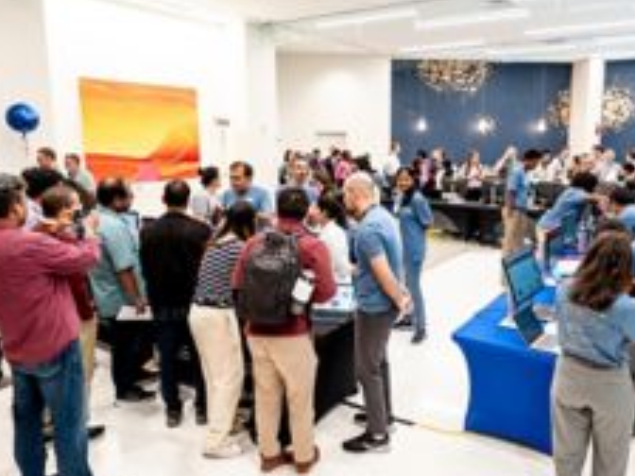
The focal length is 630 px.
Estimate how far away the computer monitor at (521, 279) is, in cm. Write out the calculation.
Edge pixels: (518, 250), (531, 305)
Real size ≈ 29.4 cm
Size in the image = √((531 - 518)² + (305 - 250)²) = 57 px
Depth = focal length · real size / size in the image = 630 · 29.4 / 57 = 324.9 cm
